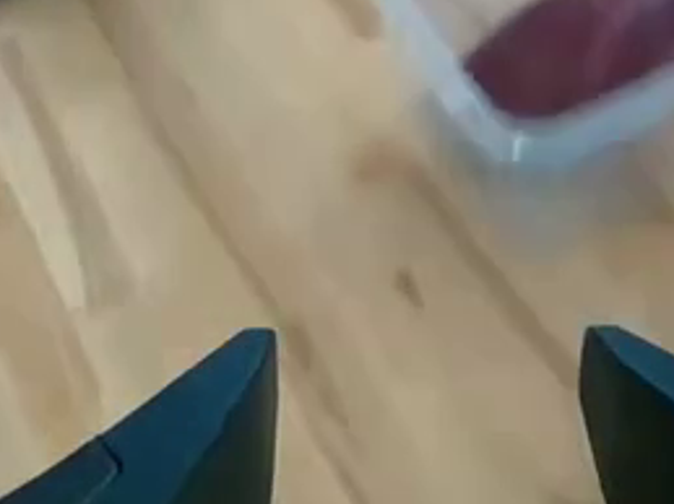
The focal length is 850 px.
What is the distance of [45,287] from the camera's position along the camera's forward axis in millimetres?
509

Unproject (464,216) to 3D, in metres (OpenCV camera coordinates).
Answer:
(0.074, -0.021, 0.491)

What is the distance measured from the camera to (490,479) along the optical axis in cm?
42.1

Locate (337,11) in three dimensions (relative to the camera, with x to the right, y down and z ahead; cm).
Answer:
(0.0, -16.5, 57.9)

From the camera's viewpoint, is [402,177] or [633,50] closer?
[633,50]

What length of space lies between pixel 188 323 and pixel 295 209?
92 millimetres

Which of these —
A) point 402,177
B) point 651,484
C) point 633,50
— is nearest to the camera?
point 651,484

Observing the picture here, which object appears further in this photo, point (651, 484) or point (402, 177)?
point (402, 177)

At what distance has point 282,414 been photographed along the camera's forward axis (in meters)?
0.452

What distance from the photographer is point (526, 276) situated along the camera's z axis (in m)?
0.468

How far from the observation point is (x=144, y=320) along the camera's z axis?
489 millimetres

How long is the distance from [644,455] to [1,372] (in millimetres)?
458

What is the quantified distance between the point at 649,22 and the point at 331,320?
0.755 ft

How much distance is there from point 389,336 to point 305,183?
11.4 cm

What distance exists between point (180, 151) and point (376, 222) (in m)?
0.137

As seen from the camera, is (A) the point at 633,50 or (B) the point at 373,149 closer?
(A) the point at 633,50

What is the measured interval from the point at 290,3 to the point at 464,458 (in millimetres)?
335

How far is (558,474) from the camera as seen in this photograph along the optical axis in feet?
1.368

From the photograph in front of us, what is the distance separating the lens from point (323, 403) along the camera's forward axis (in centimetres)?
45.2

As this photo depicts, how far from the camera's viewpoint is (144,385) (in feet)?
1.544

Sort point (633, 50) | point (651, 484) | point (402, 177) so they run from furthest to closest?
point (402, 177) → point (633, 50) → point (651, 484)

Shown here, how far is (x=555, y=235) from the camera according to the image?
0.477 metres

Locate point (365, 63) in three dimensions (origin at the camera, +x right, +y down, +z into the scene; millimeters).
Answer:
(19, -124, 555)
